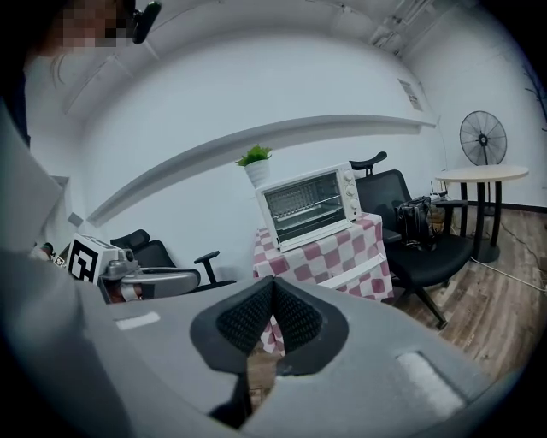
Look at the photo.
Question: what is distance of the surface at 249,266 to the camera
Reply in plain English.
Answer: Around 1101 millimetres.

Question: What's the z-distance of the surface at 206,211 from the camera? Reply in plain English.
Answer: Looks like 1028 millimetres.

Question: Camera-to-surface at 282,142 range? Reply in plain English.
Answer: Estimated at 1013 millimetres.

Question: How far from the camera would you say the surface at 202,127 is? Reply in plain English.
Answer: Roughly 814 millimetres from the viewpoint.

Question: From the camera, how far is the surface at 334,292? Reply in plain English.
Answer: 75 millimetres or so.

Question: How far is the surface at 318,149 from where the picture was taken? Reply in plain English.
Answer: About 1034 millimetres from the camera.

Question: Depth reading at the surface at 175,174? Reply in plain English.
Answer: Roughly 980 millimetres.

